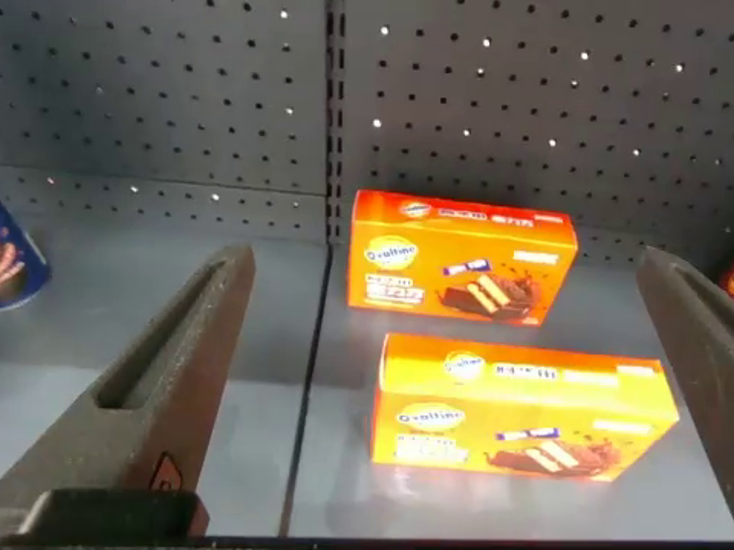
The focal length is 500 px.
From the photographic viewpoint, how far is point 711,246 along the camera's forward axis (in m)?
0.47

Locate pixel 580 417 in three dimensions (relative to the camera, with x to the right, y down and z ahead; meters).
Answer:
(0.126, 0.085, 0.286)

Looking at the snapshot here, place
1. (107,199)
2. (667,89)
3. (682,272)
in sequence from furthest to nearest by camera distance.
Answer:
(107,199) > (667,89) > (682,272)

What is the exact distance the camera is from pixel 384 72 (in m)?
0.38

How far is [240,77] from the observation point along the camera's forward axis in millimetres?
393

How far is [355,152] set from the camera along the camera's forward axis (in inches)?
17.14

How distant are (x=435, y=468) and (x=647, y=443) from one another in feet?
0.47

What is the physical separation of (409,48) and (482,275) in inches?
7.29

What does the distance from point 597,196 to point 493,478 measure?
10.45 inches

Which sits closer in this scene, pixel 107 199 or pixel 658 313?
pixel 658 313

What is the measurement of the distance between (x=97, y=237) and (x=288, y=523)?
0.33 meters

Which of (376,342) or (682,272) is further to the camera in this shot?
(376,342)

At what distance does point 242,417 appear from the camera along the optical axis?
38.2 centimetres

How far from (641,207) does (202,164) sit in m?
0.40

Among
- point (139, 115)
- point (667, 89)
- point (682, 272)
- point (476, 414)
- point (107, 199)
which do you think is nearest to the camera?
point (682, 272)

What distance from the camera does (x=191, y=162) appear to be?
455 millimetres

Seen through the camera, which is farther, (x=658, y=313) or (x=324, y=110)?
(x=324, y=110)

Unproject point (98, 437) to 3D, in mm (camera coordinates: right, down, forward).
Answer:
(-36, 22, 71)

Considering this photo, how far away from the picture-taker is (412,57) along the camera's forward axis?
0.37m

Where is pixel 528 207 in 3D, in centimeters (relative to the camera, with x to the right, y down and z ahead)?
(15.1, -6.4, 46.0)

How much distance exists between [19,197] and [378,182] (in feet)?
1.11

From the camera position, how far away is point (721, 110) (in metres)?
0.37

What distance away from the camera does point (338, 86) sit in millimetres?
399
